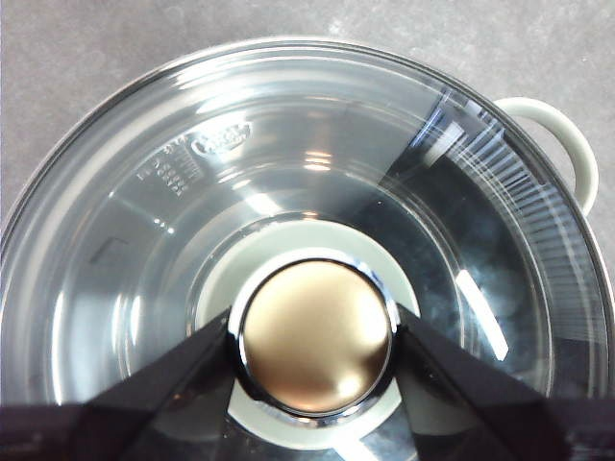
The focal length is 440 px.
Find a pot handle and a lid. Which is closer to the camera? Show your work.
Pot handle: pixel (532, 109), depth ≈ 21.8 cm
Lid: pixel (251, 153), depth ≈ 18.9 cm
Compare the depths: 18.9 < 21.8
Closer to the camera: lid
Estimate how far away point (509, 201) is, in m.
0.188
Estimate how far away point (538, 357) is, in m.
0.187
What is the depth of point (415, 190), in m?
0.202
